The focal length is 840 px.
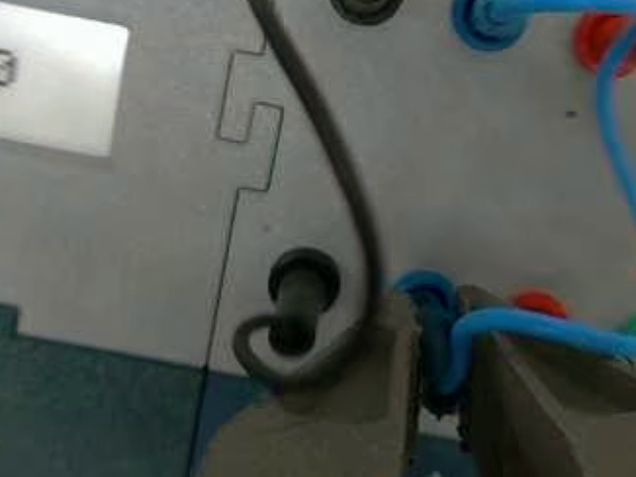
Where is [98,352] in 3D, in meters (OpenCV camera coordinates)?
(-0.042, 0.022, 0.169)

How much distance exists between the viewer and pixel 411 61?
151 mm

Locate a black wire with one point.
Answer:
(337, 165)

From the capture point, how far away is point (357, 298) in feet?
0.54

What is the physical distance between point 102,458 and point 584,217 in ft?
0.35

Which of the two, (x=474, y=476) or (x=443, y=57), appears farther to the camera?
(x=474, y=476)

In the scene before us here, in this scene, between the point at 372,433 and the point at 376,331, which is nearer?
the point at 372,433

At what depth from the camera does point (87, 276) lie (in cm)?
16.5

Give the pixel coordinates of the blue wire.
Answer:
(621,167)

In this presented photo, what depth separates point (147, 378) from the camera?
0.17m

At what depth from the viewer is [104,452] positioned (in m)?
0.17

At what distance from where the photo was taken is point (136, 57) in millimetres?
153

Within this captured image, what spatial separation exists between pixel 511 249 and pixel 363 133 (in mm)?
36

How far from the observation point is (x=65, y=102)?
0.16m

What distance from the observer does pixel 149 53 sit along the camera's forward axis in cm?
15.3

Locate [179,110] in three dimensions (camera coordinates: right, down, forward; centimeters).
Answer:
(-2.5, -2.4, 15.6)

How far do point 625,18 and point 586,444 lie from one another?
0.08 m

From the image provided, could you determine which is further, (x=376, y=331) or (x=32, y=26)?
(x=32, y=26)
